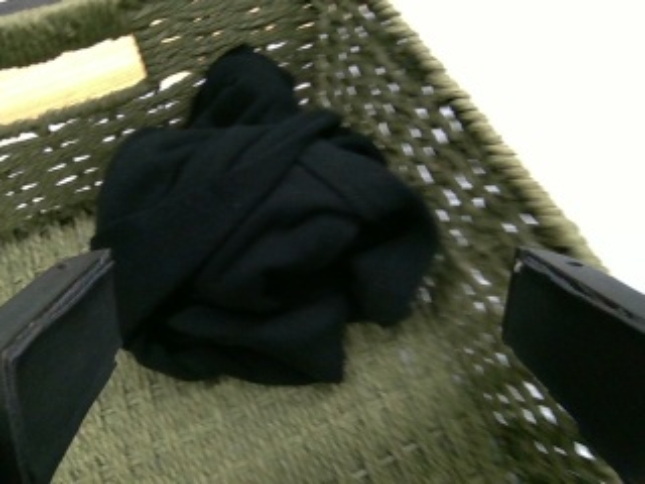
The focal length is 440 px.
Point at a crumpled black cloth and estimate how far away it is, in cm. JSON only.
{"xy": [263, 251], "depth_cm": 14.2}
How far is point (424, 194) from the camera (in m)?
0.17
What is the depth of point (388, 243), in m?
0.16
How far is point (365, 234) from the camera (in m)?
0.15
